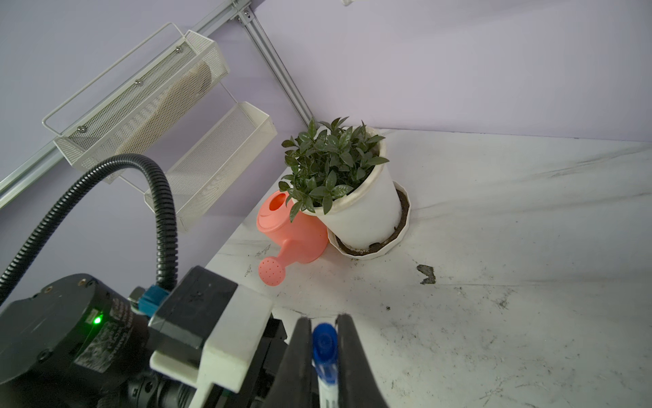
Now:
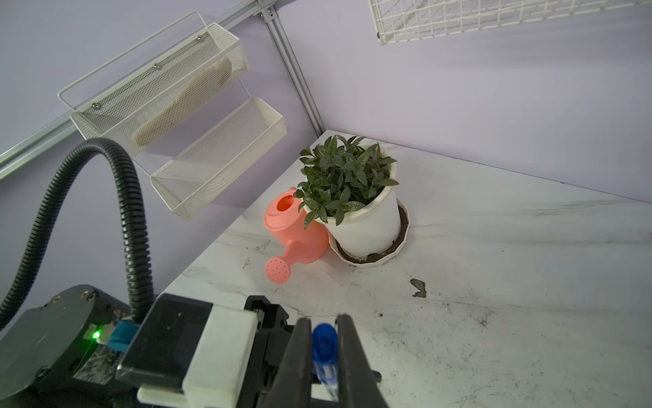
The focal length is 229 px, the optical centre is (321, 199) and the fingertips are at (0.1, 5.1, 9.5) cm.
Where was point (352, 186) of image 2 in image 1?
[340, 171]
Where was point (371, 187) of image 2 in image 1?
[359, 169]
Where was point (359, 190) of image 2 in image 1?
[349, 174]
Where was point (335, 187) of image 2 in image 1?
[322, 175]
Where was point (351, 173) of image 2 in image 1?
[336, 157]
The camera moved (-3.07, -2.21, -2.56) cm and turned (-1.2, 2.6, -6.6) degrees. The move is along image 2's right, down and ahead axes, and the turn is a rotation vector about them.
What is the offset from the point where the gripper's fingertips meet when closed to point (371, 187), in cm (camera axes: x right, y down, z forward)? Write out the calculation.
Match in image 1: (359, 169)
Lens distortion: small
Without the rotation = (359, 169) rotated by (1.2, -2.6, 6.6) degrees = (352, 168)
Parallax in x = 352 − 371 = -19 px
Pixels from centre = 352 − 321 = 31 px
Depth = (focal length × move right − pixels from centre × move ahead) ÷ parallax = (229 × (-3.07) − 31 × (-2.56)) ÷ (-19) = (-703.03 − (-79.36)) ÷ (-19) = -623.67 ÷ (-19) = 32.8 cm
Right of the camera ≈ 7.1 cm
Down from the camera ≈ -1.5 cm
From the fingertips = (right, down, depth) − fingertips = (7.1, -1.5, 32.8) − (0.1, 5.1, 9.5) = (7.0, -6.6, 23.3) cm
Would the fingertips close on that exact spot? no
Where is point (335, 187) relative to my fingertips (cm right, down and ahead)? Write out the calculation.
Match in image 1: (322, 175)
Lens distortion: small
Without the rotation = (322, 175) rotated by (1.2, -2.6, 6.6) degrees = (315, 170)
Parallax in x = 315 − 335 = -20 px
Pixels from centre = 315 − 321 = -6 px
Depth = (focal length × move right − pixels from centre × move ahead) ÷ parallax = (229 × (-3.07) − (-6) × (-2.56)) ÷ (-20) = (-703.03 − 15.36) ÷ (-20) = -718.39 ÷ (-20) = 35.9 cm
Right of the camera = (x − centre x) × depth ÷ focal length = (335 − 321) × 35.9 ÷ 229 = 2.2 cm
Down from the camera = (y − centre y) × depth ÷ focal length = (187 − 199) × 35.9 ÷ 229 = -1.9 cm
From the fingertips = (right, down, depth) − fingertips = (2.2, -1.9, 35.9) − (0.1, 5.1, 9.5) = (2.1, -7.0, 26.4) cm
Would the fingertips close on that exact spot? no
